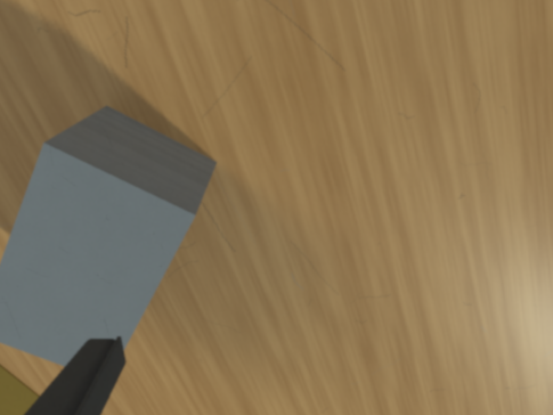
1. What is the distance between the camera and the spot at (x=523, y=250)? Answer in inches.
6.0
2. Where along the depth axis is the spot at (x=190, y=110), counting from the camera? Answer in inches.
5.3
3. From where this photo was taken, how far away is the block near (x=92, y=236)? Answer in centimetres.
10.9
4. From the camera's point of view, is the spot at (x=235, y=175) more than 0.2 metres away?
no
